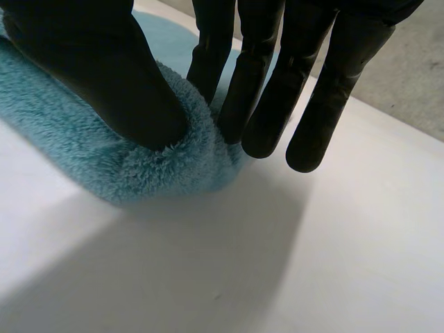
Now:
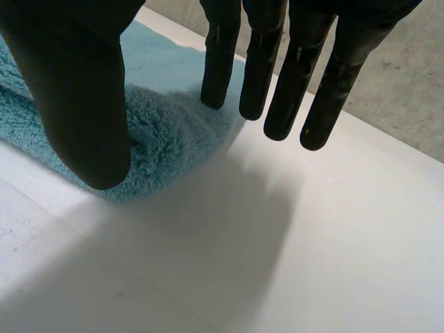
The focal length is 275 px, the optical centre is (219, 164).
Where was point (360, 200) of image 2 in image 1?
[421, 207]
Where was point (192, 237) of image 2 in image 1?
[273, 242]
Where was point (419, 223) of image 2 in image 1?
out of view
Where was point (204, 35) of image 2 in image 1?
[240, 38]
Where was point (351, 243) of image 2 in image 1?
[421, 252]
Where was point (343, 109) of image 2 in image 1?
[384, 112]
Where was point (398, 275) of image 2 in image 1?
out of view
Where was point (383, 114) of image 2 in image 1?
[429, 116]
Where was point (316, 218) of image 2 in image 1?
[381, 224]
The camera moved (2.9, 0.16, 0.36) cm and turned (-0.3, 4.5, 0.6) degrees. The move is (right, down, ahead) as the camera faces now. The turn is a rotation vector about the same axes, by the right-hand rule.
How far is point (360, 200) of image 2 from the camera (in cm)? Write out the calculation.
In image 1: (421, 207)
Lens distortion: small
With the camera's turn undone = (421, 207) rotated by (0.3, -4.5, -0.6) degrees = (390, 201)
Shift in x = 390 − 360 = 30 px
Pixels from centre = 390 − 219 = 171 px
Depth = (focal length × move right − pixels from centre × move ahead) / shift = (275 × 2.9 − 171 × 0.36) / 30 = (797.5 − 61.56) / 30 = 735.94 / 30 = 24.5 cm
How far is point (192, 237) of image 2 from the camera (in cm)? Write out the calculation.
In image 1: (273, 242)
Lens distortion: small
With the camera's turn undone = (273, 242) rotated by (0.3, -4.5, -0.6) degrees = (252, 239)
Shift in x = 252 − 192 = 60 px
Pixels from centre = 252 − 219 = 33 px
Depth = (focal length × move right − pixels from centre × move ahead) / shift = (275 × 2.9 − 33 × 0.36) / 60 = (797.5 − 11.88) / 60 = 785.62 / 60 = 13.1 cm
